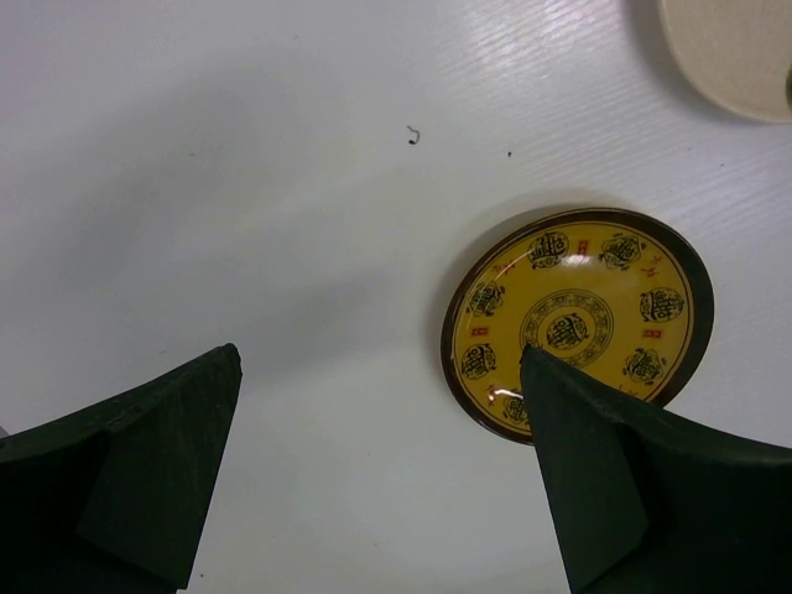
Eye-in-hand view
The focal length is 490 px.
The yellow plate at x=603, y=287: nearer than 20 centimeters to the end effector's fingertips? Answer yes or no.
Yes.
